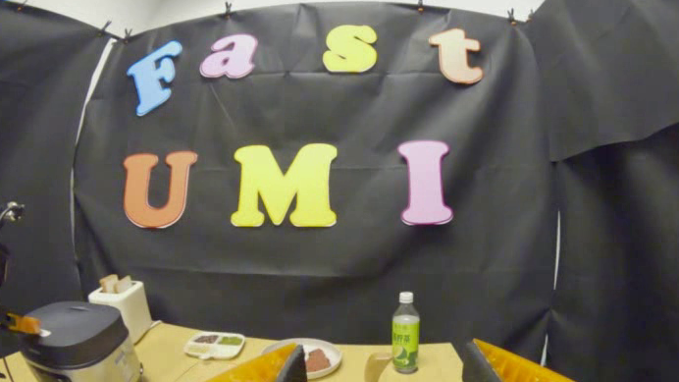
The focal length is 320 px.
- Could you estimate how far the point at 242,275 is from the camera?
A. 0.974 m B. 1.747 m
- A
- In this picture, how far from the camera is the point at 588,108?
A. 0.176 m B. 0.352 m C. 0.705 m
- C
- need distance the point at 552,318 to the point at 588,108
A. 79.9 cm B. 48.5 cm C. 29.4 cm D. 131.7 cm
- A
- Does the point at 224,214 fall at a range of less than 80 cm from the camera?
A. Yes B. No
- B
